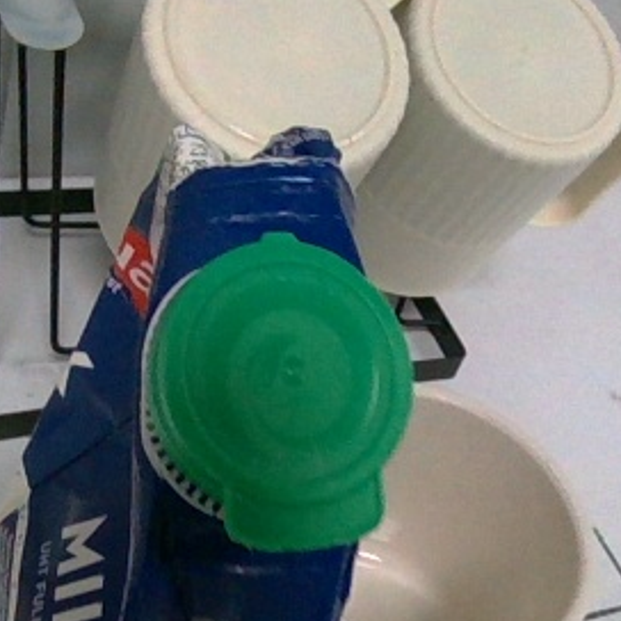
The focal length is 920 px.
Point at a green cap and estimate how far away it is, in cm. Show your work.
Pixel: (275, 382)
Edges: (278, 234), (278, 549)
Size in the image = 549 − 234 = 315 px
True size ≈ 3.4 cm
Distance from the camera = focal length × true size ÷ size in the image = 920 × 3.4 ÷ 315 = 9.9 cm
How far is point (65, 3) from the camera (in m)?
0.227
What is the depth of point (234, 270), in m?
0.098
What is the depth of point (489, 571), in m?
0.286
